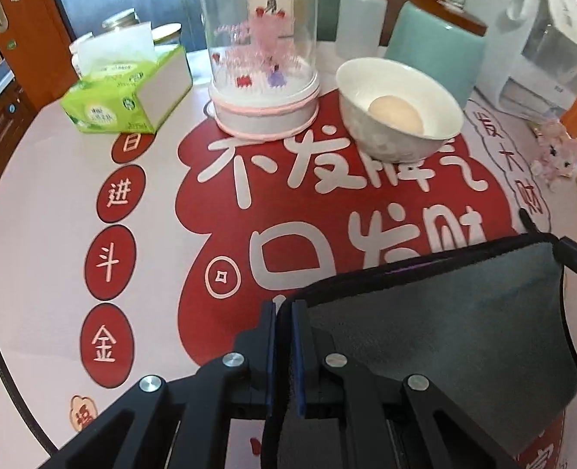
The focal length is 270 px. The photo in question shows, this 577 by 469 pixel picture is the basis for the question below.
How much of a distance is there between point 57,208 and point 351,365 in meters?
0.300

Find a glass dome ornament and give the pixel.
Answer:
(262, 52)

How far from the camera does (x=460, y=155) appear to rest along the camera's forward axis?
23.7 centimetres

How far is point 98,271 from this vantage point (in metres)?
0.175

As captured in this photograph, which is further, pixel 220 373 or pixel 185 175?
pixel 185 175

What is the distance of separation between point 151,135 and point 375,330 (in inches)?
10.62

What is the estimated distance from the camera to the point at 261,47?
0.182 metres

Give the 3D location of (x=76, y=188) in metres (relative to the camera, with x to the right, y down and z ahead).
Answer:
(-0.221, -0.051, 0.211)

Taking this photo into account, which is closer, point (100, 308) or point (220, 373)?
point (220, 373)

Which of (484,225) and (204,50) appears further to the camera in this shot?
(204,50)

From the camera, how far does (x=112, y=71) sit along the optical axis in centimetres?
19.4

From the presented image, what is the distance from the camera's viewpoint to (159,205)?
201 mm

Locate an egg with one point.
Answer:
(399, 111)

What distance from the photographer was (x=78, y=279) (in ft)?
0.560

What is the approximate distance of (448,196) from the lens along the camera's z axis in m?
0.212

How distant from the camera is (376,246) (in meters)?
0.189

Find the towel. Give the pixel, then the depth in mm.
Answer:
[431, 329], 151 mm

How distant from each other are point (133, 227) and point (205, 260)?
7.3cm

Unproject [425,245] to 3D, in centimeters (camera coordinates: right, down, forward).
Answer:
(10.8, 0.8, 19.0)

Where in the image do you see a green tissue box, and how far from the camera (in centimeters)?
[124, 91], 18.6 centimeters

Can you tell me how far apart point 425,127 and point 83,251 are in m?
0.320
